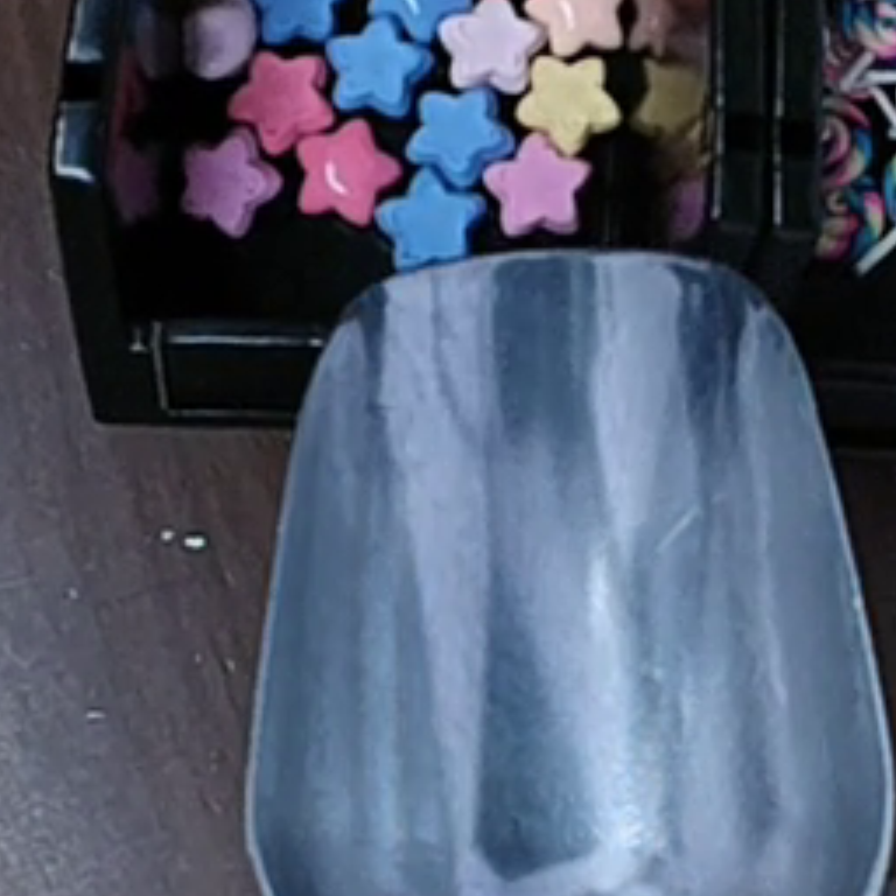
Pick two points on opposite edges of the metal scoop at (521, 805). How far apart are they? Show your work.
Physical size ≈ 5.6 cm
Edges: (250, 805), (890, 805)
Size in pixels = 890 - 250 = 640 px
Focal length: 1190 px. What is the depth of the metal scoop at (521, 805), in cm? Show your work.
Depth = focal length · physical size / size in pixels = 1190 · 5.6 / 640 = 10.4 cm
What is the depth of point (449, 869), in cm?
9.1
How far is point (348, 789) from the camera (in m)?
0.097
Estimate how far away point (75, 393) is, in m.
0.285
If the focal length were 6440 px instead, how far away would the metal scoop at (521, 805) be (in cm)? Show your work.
Depth = focal length · physical size / size in pixels = 6440 · 5.6 / 640 = 56.4 cm
